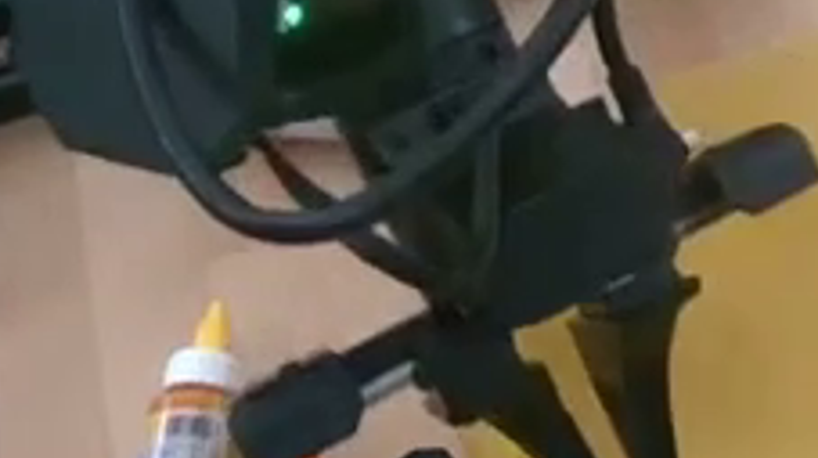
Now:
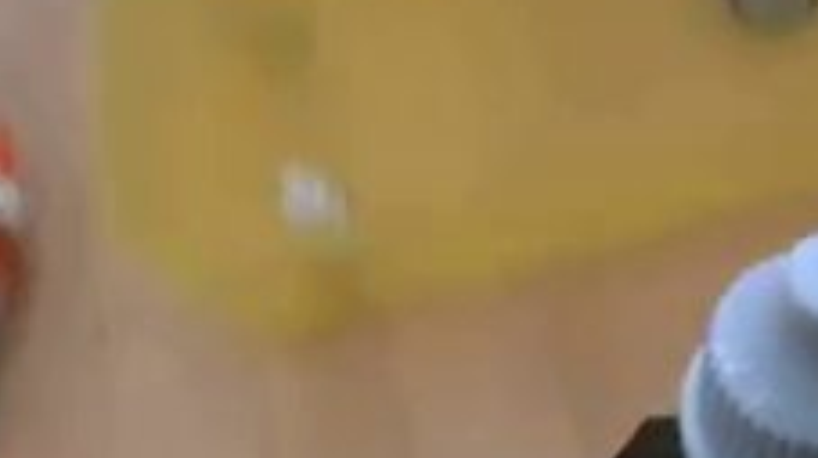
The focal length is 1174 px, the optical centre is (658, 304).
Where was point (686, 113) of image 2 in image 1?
out of view
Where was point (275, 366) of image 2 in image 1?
out of view
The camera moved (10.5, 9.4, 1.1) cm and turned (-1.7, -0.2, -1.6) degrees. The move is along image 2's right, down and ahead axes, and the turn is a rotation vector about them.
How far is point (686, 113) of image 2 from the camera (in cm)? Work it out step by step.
Same point in image 1: out of view, so can't triangulate
Depth ≈ 40.7 cm
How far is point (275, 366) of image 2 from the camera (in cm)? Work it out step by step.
Same point in image 1: out of view, so can't triangulate
Depth ≈ 37.3 cm
